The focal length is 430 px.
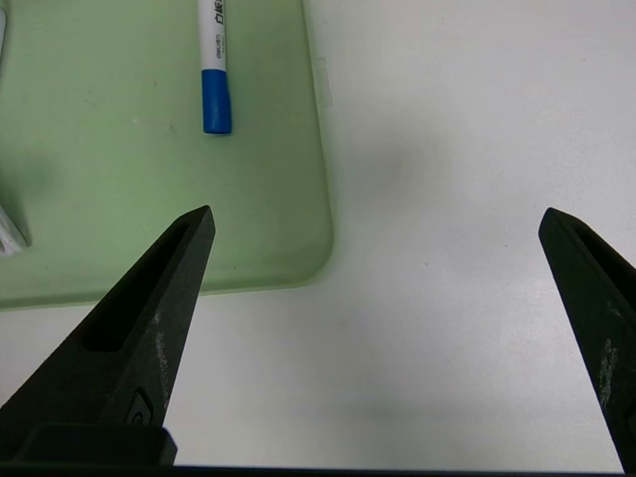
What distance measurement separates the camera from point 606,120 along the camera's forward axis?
23.6 cm

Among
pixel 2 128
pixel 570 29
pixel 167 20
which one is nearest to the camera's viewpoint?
pixel 570 29

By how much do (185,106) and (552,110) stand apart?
233mm

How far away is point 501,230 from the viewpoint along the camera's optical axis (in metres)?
0.254

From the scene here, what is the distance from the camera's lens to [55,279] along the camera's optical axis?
1.110ft

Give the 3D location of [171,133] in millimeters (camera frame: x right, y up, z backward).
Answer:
(-101, 73, -305)

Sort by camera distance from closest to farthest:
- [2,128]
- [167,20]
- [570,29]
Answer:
[570,29] → [167,20] → [2,128]

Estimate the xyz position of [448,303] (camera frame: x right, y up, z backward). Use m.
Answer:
(0.081, -0.040, -0.265)

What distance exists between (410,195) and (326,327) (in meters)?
0.102

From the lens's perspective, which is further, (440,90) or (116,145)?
(116,145)

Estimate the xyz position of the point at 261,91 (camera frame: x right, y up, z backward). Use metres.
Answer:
(-0.037, 0.097, -0.287)

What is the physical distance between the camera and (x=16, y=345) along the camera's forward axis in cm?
35.5

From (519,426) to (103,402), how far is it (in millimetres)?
265

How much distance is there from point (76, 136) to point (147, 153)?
6.1 centimetres

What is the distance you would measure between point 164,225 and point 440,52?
0.216 metres

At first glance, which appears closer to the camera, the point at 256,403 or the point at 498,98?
the point at 498,98

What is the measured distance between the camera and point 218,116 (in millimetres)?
281

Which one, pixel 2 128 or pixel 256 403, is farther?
pixel 2 128

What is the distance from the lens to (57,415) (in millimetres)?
67

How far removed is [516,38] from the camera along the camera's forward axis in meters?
0.246

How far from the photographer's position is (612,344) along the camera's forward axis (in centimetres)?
8.7

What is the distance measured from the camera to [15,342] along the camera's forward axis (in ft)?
1.165

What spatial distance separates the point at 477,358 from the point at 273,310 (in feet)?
0.447
